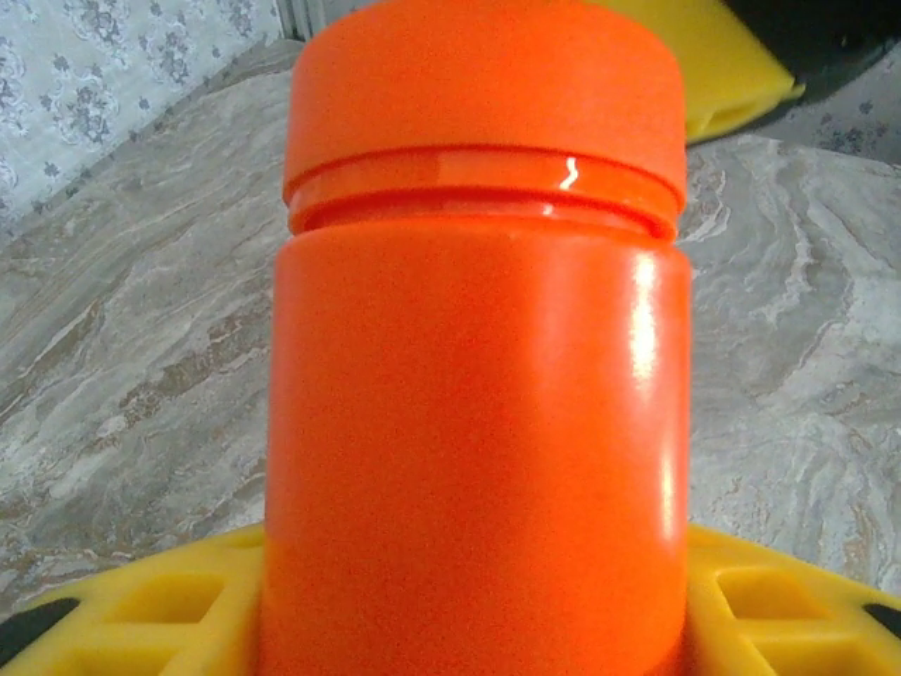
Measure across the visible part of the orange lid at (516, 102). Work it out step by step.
True span ≈ 4.3 cm
Edges: (291, 100), (683, 105)
Apparent span = √((683 − 291)² + (105 − 100)²) = 392 px
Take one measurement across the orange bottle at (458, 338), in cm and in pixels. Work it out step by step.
True span ≈ 4.4 cm
Edges: (275, 336), (689, 341)
Apparent span = √((689 − 275)² + (341 − 336)²) = 414 px
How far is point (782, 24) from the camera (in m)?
0.117
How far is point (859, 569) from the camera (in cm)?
28.9
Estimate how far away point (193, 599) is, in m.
0.065
